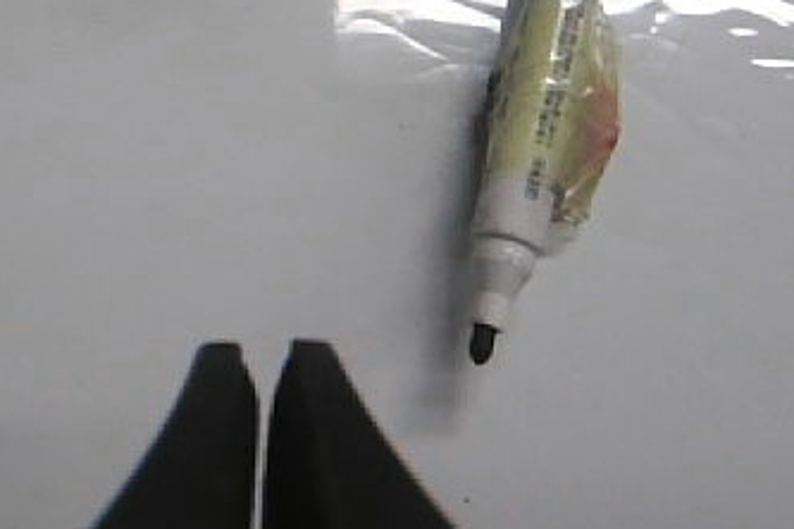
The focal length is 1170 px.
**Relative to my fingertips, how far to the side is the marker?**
Roughly 62mm to the right for the marker.

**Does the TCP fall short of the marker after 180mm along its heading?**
nope

